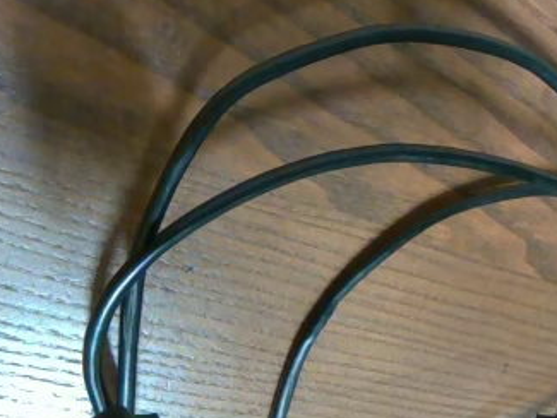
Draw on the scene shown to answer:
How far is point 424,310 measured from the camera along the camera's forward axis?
0.18 m

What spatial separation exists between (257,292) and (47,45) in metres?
0.08

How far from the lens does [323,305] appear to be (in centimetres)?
16.8

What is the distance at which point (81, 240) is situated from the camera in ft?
0.47

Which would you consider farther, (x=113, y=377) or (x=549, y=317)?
(x=549, y=317)

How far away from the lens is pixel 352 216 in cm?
16.4

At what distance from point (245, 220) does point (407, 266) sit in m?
0.06

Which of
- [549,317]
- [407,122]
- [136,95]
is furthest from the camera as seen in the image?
[549,317]

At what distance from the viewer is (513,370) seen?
0.20 metres

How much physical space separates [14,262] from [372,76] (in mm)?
103

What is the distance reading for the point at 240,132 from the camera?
0.15 meters

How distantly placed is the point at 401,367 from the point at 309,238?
0.195 feet

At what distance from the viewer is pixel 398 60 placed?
0.16 m

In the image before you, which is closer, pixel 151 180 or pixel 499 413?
pixel 151 180

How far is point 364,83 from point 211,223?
57 mm

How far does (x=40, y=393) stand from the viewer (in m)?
0.15

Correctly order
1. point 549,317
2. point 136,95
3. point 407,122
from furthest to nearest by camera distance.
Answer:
1. point 549,317
2. point 407,122
3. point 136,95

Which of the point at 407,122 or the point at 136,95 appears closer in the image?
the point at 136,95

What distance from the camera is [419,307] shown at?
0.18 meters

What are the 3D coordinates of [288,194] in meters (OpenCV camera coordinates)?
(0.003, -0.004, 0.156)

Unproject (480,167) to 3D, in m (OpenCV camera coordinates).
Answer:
(0.063, -0.013, 0.168)

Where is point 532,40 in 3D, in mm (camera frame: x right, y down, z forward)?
(80, -53, 169)

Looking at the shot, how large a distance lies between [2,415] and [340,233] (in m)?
0.10
